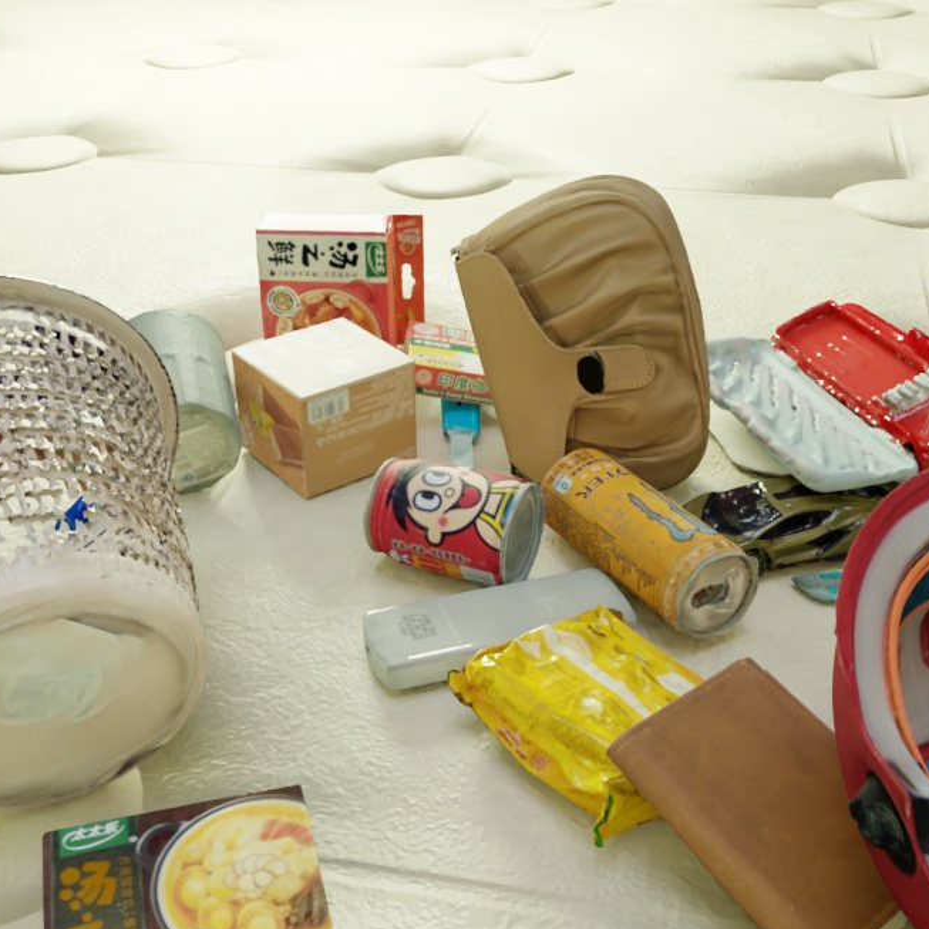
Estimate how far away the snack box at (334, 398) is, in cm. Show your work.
Opposite edges: (237, 408), (416, 408)
Actual span: about 12.4 cm
Apparent span = 416 - 237 = 179 px
Focal length: about 1310 px
Depth = focal length * actual span / apparent span = 1310 * 12.4 / 179 = 90.7 cm
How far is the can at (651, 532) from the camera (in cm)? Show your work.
Opposite edges: (548, 471), (742, 616)
Actual span: about 14.3 cm
Apparent span = sqrt((742 - 548)^2 + (616 - 471)^2) = 242 px
Depth = focal length * actual span / apparent span = 1310 * 14.3 / 242 = 77.4 cm
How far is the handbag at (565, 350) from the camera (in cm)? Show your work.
Opposite edges: (640, 181), (640, 478)
Actual span: about 19.1 cm
Apparent span = 478 - 181 = 297 px
Depth = focal length * actual span / apparent span = 1310 * 19.1 / 297 = 84.2 cm
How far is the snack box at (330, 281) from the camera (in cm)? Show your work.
Opposite edges: (258, 279), (424, 279)
Actual span: about 13.1 cm
Apparent span = 424 - 258 = 166 px
Depth = focal length * actual span / apparent span = 1310 * 13.1 / 166 = 103.4 cm
